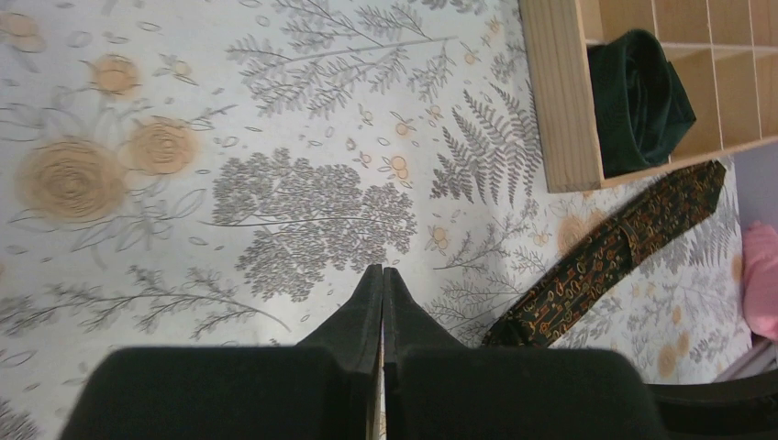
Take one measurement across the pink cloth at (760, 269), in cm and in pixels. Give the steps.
True size ≈ 15.8 cm
Endpoints: (760, 223), (760, 334)
Size in the image = 334 - 223 = 111 px
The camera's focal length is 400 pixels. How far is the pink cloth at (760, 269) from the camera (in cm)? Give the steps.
Depth = focal length * true size / size in the image = 400 * 15.8 / 111 = 56.9 cm
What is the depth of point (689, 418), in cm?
19.7
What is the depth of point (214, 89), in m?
0.213
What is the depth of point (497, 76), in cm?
32.0
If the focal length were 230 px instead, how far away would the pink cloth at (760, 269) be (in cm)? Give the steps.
Depth = focal length * true size / size in the image = 230 * 15.8 / 111 = 32.7 cm
